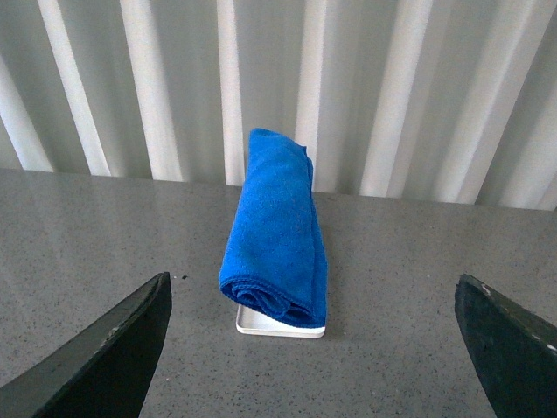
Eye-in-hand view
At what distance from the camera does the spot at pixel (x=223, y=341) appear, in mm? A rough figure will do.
405 millimetres

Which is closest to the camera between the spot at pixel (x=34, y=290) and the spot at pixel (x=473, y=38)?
The spot at pixel (x=34, y=290)

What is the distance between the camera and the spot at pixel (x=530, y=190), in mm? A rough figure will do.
690 millimetres

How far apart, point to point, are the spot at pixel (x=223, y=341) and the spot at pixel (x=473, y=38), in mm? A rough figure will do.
612 millimetres

